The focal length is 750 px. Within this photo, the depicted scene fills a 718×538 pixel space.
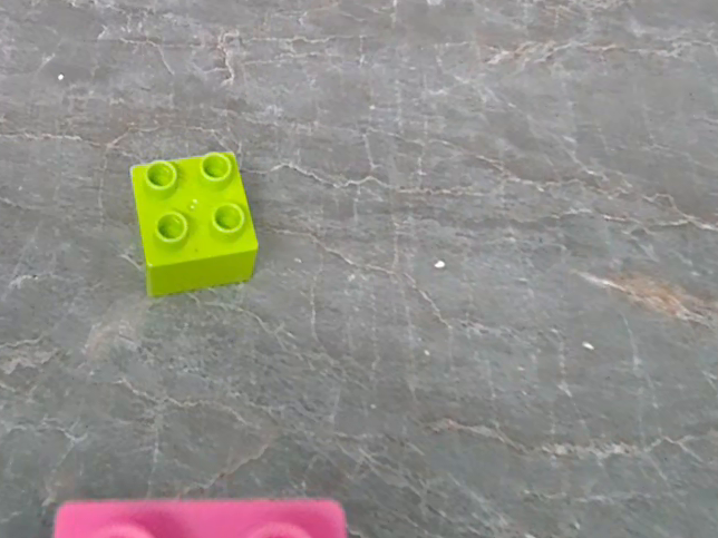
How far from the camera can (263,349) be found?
215 mm

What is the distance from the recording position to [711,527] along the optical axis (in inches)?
8.96

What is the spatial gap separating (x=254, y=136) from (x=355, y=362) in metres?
0.078

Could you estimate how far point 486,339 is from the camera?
0.771 ft

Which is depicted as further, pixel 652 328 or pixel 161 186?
pixel 652 328

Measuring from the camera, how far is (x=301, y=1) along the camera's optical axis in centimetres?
27.7

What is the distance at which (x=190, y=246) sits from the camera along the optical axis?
20.2 cm

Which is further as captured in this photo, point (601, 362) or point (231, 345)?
point (601, 362)

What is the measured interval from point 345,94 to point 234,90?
0.039 metres

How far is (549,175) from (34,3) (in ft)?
0.616

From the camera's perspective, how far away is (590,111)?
28.4 cm

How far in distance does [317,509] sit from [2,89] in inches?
8.01

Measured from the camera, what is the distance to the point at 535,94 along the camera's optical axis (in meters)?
0.283

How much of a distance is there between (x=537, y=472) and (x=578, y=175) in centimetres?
9.8

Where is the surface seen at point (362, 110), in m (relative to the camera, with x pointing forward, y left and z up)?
(0.262, 0.001, 0.051)

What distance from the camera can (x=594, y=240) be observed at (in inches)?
10.25

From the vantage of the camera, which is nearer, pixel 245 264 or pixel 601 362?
pixel 245 264

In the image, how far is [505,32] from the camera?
29.3cm

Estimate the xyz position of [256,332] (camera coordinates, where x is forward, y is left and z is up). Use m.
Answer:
(0.217, 0.031, -0.017)

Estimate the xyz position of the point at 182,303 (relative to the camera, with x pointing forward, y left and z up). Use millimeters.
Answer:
(214, 53, -9)

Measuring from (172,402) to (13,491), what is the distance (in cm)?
4.6
